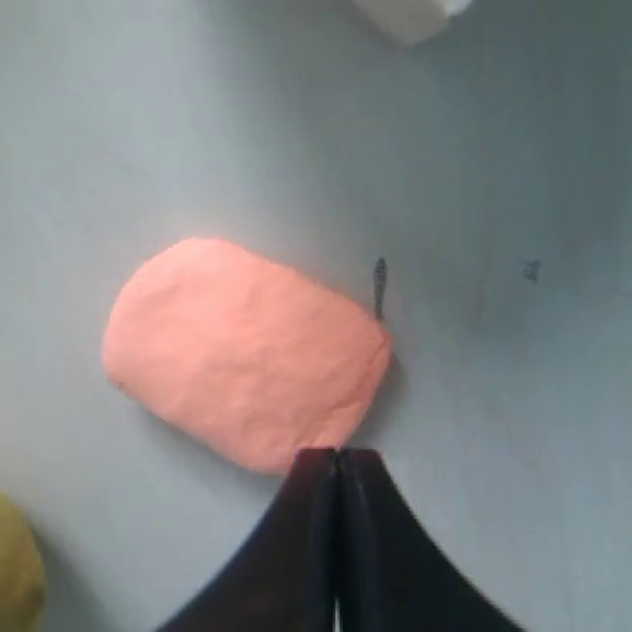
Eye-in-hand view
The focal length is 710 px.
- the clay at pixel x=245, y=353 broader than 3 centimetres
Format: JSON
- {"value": true}
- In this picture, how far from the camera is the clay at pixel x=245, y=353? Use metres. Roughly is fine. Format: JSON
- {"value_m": 0.14}
